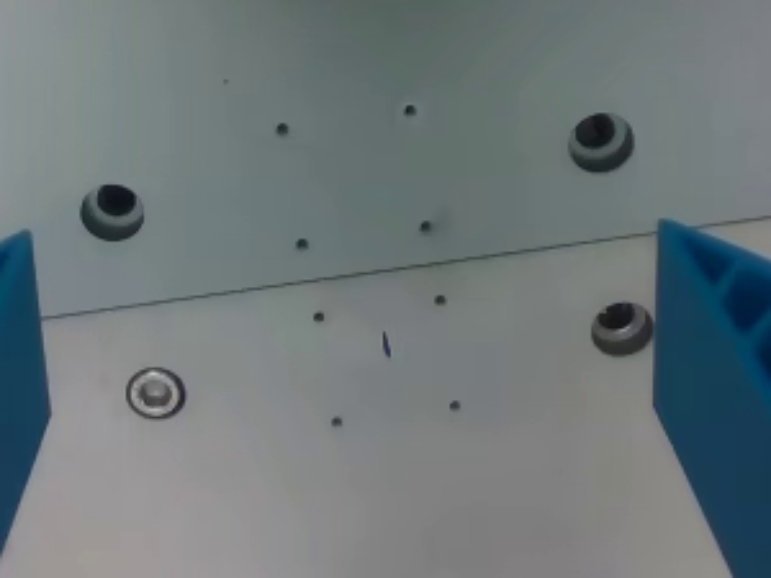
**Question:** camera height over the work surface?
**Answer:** about 40.5 centimetres

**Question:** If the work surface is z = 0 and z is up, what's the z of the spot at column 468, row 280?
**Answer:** about 0.0 centimetres

